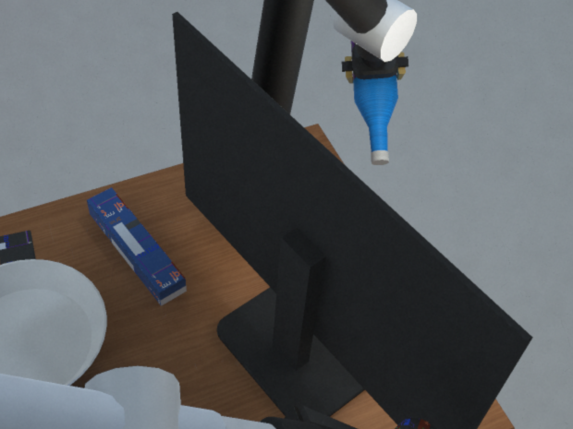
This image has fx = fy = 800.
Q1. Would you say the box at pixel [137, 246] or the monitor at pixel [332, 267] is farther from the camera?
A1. the box

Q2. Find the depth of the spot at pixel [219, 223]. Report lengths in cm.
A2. 119.9 centimetres

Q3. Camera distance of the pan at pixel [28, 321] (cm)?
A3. 120.1 centimetres

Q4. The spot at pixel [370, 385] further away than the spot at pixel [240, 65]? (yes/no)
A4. no

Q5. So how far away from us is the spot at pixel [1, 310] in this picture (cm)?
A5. 121.0 centimetres

